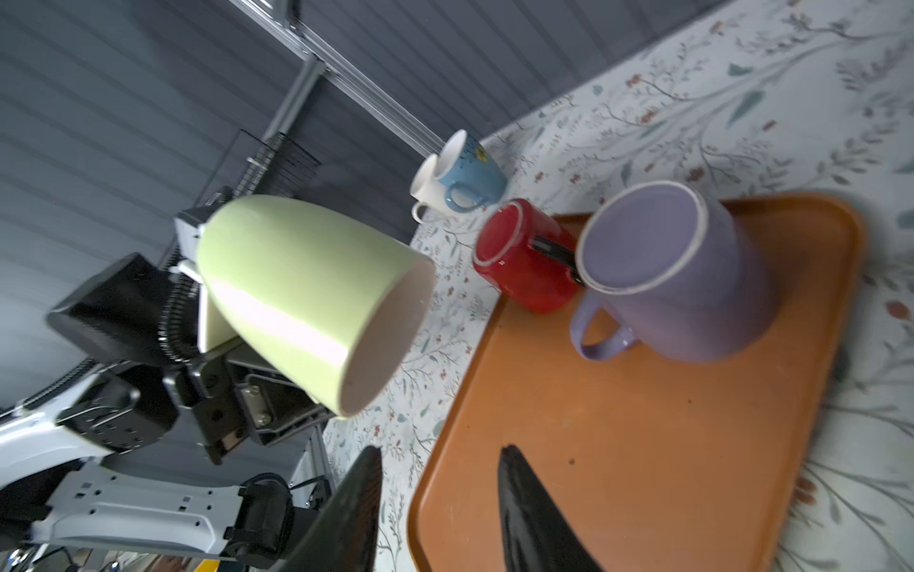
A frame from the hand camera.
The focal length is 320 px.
A point further along the ray from the red mug at [524, 258] past the purple mug at [682, 277] lies on which side of the purple mug at [682, 277], left or right?
Answer: Right.
Suppose the purple mug at [682, 277] gets carried past the red mug at [524, 258] to its far side. Would it go right or left across the image?
Answer: Left.
Does `assert z(the purple mug at [682, 277]) <= z(the red mug at [524, 258])` pass, with z the distance along the camera's optical axis?
Answer: Yes.
With only the camera's flash as light, would the red mug at [524, 258] receive more flash light than the purple mug at [682, 277]?
Answer: No.
